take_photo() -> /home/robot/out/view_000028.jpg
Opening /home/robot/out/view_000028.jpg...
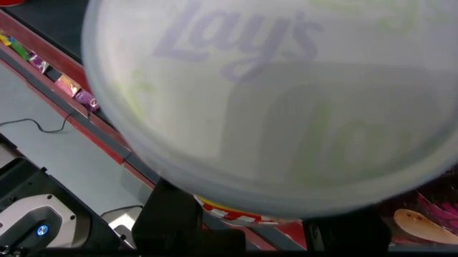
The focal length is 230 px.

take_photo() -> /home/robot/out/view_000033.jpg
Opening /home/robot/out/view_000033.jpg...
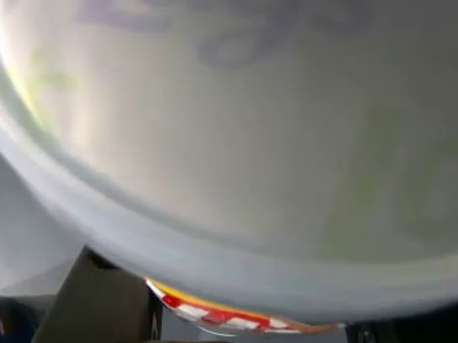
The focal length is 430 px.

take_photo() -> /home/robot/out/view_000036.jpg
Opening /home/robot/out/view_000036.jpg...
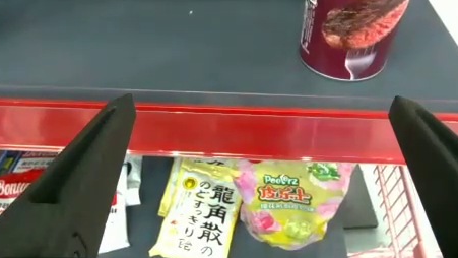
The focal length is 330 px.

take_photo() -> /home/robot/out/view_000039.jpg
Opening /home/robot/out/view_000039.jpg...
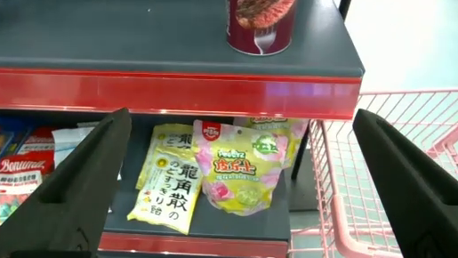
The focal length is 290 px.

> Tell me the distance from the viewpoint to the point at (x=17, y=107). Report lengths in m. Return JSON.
{"answer_m": 0.287}
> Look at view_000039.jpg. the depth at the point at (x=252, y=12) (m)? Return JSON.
{"answer_m": 0.254}
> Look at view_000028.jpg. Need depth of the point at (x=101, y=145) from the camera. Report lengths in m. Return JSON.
{"answer_m": 1.192}
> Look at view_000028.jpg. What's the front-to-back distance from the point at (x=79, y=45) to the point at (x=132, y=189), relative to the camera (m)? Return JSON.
{"answer_m": 0.739}
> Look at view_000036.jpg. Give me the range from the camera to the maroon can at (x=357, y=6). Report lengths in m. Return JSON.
{"answer_m": 0.197}
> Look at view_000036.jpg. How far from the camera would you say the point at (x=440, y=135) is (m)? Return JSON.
{"answer_m": 0.100}
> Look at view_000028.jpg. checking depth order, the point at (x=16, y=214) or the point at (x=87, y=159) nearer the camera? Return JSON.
{"answer": "point at (x=16, y=214)"}
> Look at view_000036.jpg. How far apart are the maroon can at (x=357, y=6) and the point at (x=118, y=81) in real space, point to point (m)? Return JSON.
{"answer_m": 0.173}
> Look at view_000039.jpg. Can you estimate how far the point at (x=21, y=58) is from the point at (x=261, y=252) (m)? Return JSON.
{"answer_m": 0.533}
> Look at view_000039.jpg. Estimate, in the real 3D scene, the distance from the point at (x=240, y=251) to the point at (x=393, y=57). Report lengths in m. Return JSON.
{"answer_m": 1.977}
